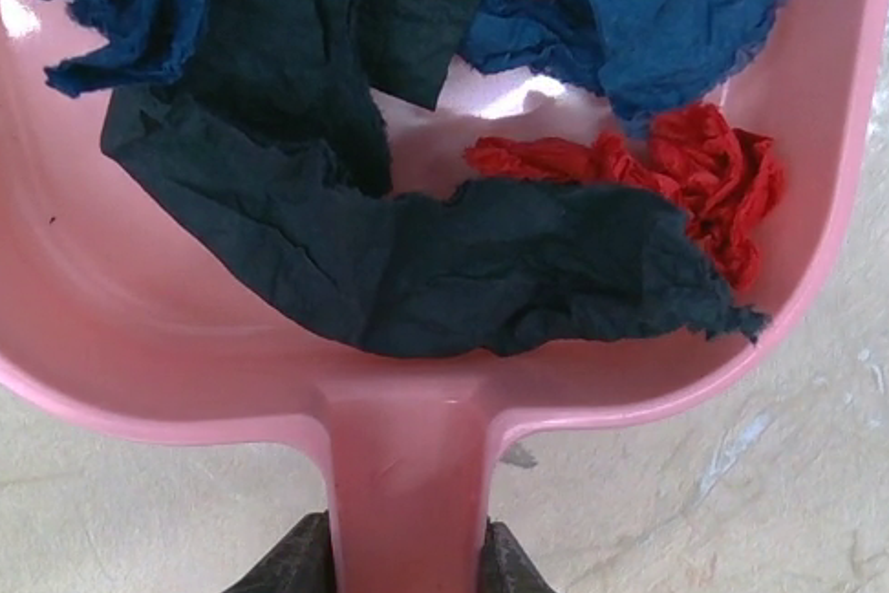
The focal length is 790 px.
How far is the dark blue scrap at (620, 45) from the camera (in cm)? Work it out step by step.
Physical span: about 4.4 cm
Edge pixels: (463, 45), (761, 45)
Span in the image = 761 - 463 = 298 px
Depth = focal length * physical span / span in the image = 790 * 4.4 / 298 = 11.7 cm
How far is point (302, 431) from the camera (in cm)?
12.3
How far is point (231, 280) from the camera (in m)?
0.140
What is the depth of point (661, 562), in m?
0.190
